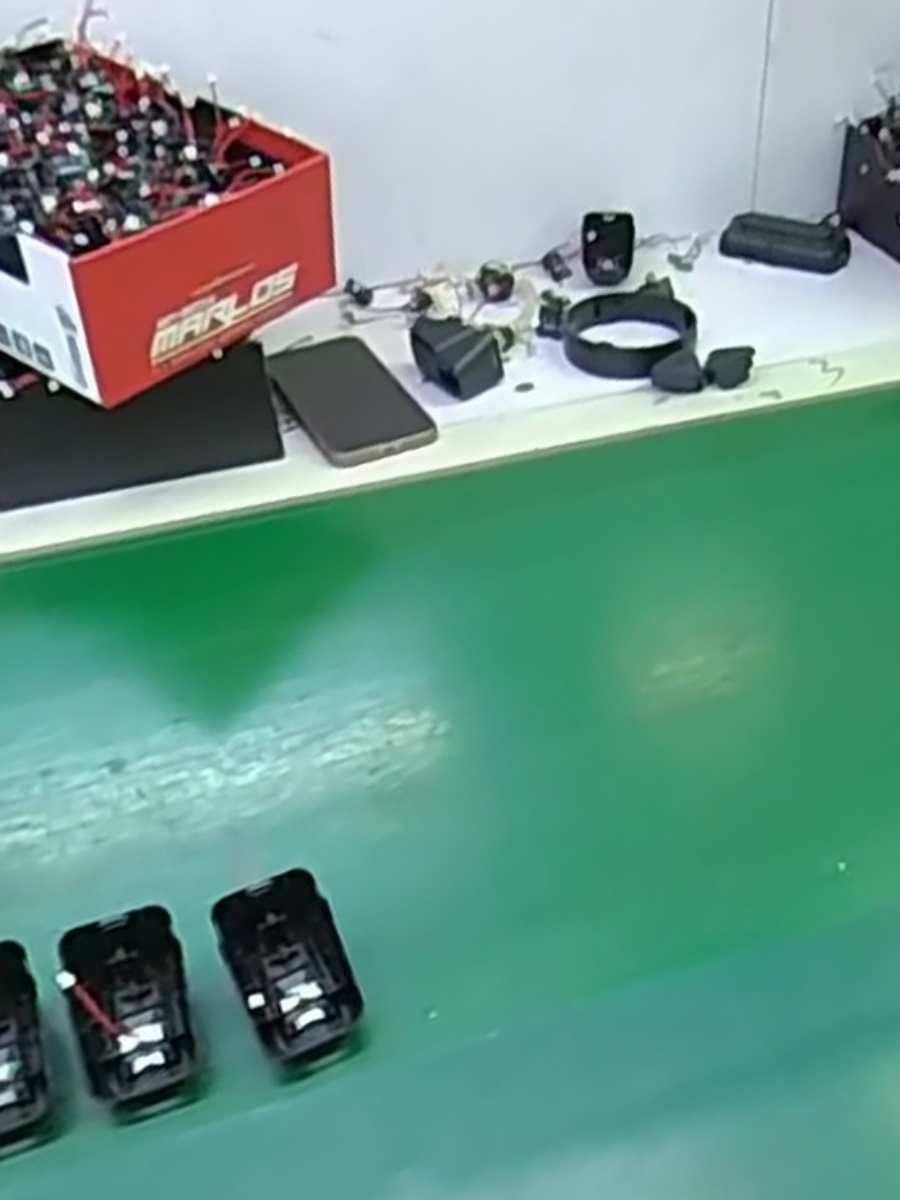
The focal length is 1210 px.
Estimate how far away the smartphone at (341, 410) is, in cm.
83.6
